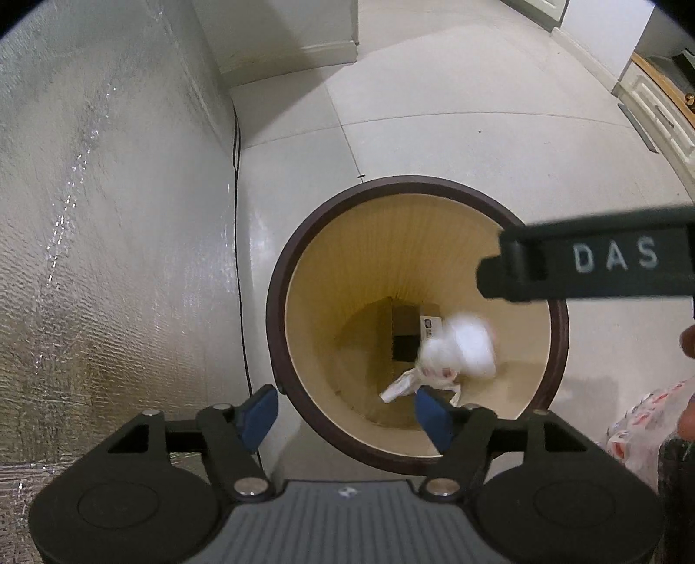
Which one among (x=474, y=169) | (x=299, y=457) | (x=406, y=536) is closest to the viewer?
(x=406, y=536)

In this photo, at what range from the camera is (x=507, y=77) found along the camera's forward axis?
70.7 centimetres

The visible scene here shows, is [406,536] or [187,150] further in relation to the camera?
[187,150]

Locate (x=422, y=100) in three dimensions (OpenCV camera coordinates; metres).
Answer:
(0.189, -0.540, 0.660)

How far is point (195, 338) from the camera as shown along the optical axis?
0.332 meters

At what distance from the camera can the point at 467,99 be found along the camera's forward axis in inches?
26.10

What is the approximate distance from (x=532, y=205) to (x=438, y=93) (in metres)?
0.392

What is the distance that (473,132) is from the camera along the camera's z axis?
2.045 feet

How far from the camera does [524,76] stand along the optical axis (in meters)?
0.716

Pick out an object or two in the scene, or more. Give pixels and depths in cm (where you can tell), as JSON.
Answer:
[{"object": "black cable", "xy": [236, 167]}, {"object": "round trash bin", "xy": [278, 304], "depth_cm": 23.5}, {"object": "cardboard box", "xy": [403, 326], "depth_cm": 41.2}, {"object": "silver foil-covered wall", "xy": [109, 217], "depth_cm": 19.8}]

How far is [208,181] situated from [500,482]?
20.11 inches

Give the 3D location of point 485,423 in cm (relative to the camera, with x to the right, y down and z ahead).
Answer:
(4.2, 3.2, 8.8)

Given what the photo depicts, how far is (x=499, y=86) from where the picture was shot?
68.8 centimetres

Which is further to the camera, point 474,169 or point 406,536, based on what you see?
point 474,169

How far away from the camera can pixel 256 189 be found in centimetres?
58.9

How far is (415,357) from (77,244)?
1.248ft

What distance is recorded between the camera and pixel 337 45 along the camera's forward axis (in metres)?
0.666

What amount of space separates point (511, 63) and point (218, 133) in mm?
988
